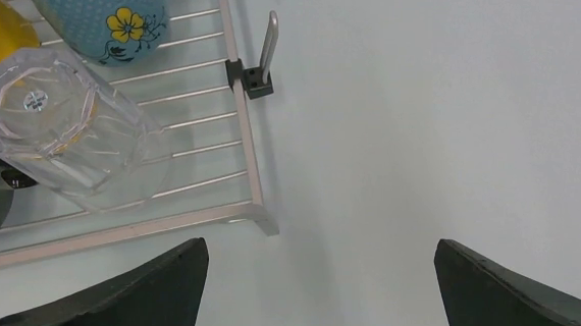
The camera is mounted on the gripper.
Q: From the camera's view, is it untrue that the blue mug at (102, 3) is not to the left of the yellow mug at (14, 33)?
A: No.
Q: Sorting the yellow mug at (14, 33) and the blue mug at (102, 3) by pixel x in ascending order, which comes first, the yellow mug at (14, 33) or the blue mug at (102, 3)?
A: The yellow mug.
